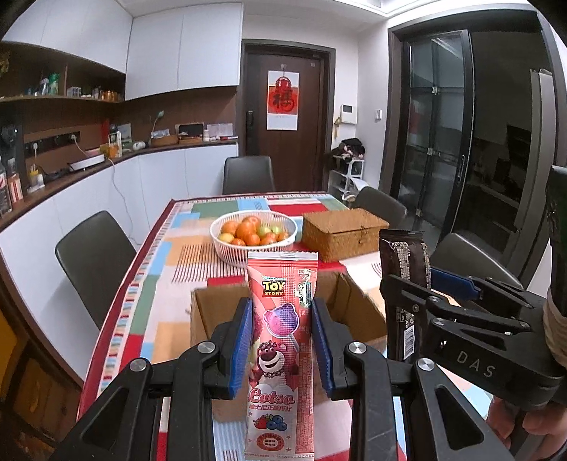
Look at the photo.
[request] What's the z-distance of point 126,104 from the camera? In cm, please. Just the number.
[reply] 161.7
[request] Distance from camera to the open cardboard box at 356,310: does it exceed 20 centimeters?
[reply] Yep
[request] Quick one: depth of the brown packet at 403,261? In cm, please. Just the number.
[reply] 15.0
[request] From where the camera is, is the patchwork tablecloth at 163,291 the more distant one compared to the closed wicker box at 344,229?
[reply] Nope
[request] Point 396,74 and point 99,356: which is further from the camera?
[reply] point 396,74
[request] Point 385,425 — depth? In cm, please. Just the number.
[reply] 4.0
